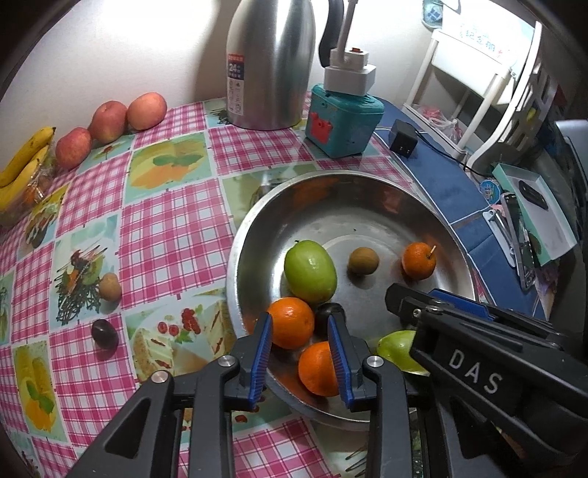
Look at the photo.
Distance of pixel (x=247, y=145) from the lens? Answer in cm. Leave out the unit.
26.1
Depth of pixel (x=490, y=257) from the viewer? Answer in cm. Leave out the unit.
24.3
Looking at this photo, what's the depth of pixel (x=131, y=159)? Answer in cm. Leave out the unit.
22.8
Say which is nearer to the lens: pixel (x=132, y=156) or pixel (x=351, y=427).
pixel (x=351, y=427)
